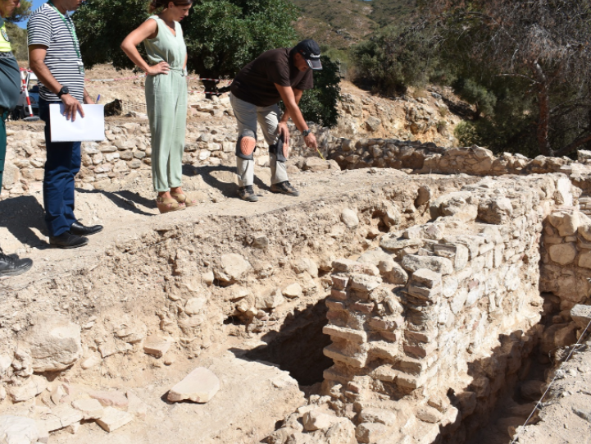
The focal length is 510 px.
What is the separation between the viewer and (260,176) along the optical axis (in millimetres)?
6343

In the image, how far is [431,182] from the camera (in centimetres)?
675

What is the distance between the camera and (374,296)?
3422 mm

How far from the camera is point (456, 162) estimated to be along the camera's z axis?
8.63 metres

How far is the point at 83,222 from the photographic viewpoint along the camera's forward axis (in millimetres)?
4400

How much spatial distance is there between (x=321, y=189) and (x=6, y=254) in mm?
3432

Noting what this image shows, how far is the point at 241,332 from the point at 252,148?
1.88 meters

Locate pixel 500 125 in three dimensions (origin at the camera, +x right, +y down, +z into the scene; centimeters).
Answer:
(582, -276, 1487)

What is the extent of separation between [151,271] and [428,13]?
33.8ft

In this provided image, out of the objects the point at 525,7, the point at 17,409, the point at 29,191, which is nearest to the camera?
the point at 17,409

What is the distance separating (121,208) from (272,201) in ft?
4.88

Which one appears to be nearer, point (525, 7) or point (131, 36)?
point (131, 36)

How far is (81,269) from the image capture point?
3405mm

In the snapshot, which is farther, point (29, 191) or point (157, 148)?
point (29, 191)

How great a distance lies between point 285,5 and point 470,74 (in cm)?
555

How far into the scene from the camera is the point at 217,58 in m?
14.1

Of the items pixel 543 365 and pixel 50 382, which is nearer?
pixel 50 382

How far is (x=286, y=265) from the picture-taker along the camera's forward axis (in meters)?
4.97

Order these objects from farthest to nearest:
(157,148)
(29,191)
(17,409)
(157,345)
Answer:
1. (29,191)
2. (157,148)
3. (157,345)
4. (17,409)

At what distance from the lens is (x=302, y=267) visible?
5.09m

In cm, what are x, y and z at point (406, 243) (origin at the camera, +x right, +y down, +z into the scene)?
(82, 16, 384)

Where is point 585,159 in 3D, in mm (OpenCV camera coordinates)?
(4726, -1018, 8578)

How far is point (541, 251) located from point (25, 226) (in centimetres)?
514
